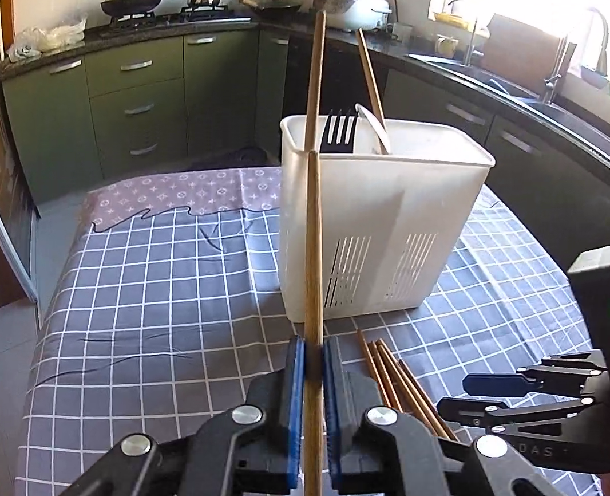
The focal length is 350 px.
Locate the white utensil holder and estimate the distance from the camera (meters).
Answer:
(380, 224), 0.231 meters

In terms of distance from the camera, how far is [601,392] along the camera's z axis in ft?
0.45

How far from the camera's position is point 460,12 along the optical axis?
1.24 meters

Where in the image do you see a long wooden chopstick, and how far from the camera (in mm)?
(312, 252), 126 mm

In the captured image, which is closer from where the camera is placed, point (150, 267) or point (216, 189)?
point (150, 267)

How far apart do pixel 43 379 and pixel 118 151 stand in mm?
1583

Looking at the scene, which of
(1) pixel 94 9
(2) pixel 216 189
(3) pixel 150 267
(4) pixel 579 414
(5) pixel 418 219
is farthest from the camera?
(1) pixel 94 9

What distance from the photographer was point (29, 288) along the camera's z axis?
102.0cm

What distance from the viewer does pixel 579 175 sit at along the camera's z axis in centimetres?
62.9

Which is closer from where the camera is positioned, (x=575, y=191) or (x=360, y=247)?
(x=360, y=247)

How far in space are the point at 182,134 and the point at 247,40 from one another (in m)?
0.58

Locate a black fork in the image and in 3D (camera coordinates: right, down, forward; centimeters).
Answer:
(339, 132), at (2.4, -8.2, 24.0)

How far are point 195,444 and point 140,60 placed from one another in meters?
1.68

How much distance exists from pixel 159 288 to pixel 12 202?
4.345 ft

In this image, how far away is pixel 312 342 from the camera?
11.7cm

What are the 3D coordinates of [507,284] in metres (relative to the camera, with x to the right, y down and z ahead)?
(0.231, 0.040, 0.354)

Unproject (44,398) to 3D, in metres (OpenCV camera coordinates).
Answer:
(-0.209, 0.117, 0.205)

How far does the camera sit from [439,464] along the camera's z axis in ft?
0.20

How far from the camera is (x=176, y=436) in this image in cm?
20.8

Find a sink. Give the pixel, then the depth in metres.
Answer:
(579, 125), 0.874 metres

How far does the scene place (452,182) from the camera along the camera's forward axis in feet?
0.71
